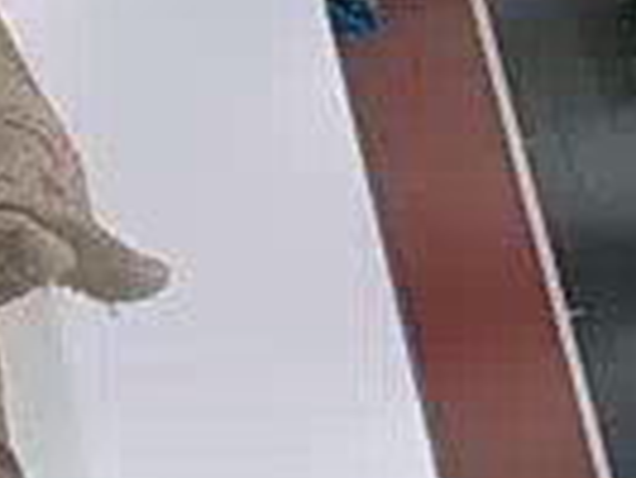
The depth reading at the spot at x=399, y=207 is 2.47 m.
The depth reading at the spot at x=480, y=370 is 2.60 m.
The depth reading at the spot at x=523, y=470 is 2.65 m.
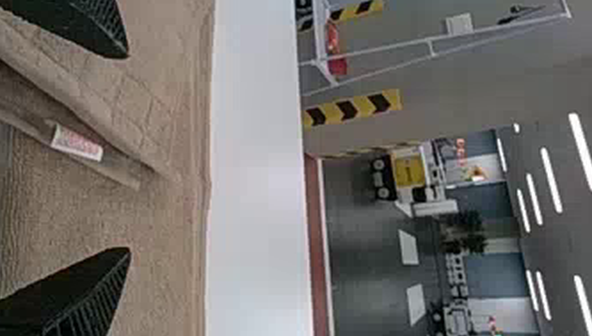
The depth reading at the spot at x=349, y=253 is 3.73 m.
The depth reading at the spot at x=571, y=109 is 2.38 m.
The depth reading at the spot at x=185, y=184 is 0.31 m.
